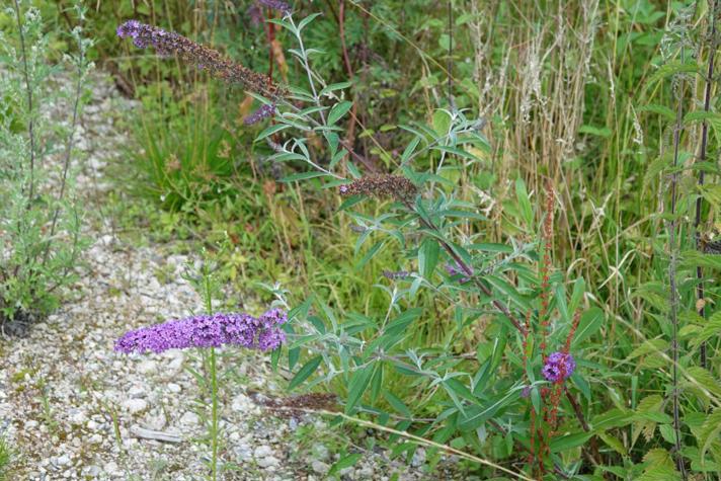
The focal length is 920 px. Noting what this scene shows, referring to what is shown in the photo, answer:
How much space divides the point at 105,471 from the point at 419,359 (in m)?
1.06

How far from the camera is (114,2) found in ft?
17.7

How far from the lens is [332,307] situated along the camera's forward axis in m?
3.79

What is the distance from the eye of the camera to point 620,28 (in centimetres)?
409

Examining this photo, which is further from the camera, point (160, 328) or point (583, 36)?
point (583, 36)

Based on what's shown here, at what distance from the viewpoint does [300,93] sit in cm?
233

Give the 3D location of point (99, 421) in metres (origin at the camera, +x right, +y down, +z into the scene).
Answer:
(-0.85, 0.59, 3.01)

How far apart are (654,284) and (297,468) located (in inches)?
50.8

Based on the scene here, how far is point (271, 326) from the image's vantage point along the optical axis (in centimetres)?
229

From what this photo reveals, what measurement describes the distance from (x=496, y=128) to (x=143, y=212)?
1687 mm

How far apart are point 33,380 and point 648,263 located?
222 centimetres

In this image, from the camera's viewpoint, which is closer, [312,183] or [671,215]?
[671,215]

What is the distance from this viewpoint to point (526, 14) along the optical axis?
4258 millimetres

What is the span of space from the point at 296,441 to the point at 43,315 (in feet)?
3.64

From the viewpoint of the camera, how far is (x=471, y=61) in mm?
4254

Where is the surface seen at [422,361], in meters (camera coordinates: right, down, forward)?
(0.19, 0.37, 2.80)

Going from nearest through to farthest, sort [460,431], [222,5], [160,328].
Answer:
[160,328] < [460,431] < [222,5]

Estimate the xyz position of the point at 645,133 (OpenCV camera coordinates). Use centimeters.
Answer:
(121, -45, 389)

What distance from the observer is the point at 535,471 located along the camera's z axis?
279 cm

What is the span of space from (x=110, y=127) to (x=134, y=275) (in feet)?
4.50

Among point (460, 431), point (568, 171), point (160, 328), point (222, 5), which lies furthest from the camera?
point (222, 5)

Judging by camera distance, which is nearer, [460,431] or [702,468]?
[702,468]

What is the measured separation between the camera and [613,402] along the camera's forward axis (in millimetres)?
2896
